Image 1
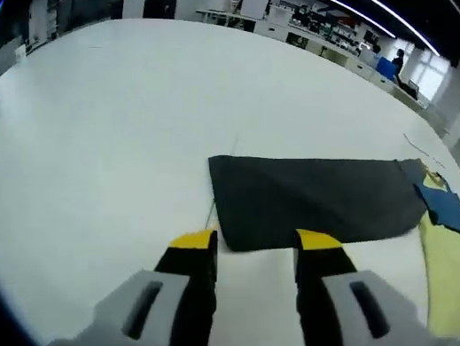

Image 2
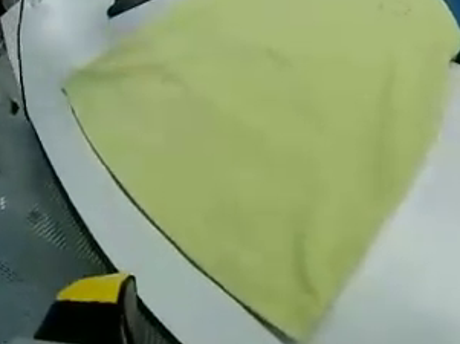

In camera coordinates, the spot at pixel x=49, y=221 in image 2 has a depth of 24.0 centimetres.
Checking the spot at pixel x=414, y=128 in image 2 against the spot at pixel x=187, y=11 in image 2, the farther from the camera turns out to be the spot at pixel x=187, y=11 in image 2.
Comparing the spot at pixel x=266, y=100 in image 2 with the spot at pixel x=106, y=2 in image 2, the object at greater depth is the spot at pixel x=106, y=2 in image 2.
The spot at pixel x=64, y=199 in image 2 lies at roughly 24.9 centimetres from the camera.
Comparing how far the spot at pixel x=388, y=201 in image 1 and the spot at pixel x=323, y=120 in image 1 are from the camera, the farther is the spot at pixel x=323, y=120 in image 1.
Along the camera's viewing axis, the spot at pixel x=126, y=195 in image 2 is 22.6 centimetres out.
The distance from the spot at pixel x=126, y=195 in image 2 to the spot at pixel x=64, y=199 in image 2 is 7.0 centimetres.
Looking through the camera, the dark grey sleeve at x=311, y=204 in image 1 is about 17.1 centimetres away.
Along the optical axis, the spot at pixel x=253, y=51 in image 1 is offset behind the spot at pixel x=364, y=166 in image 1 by 30.2 centimetres.
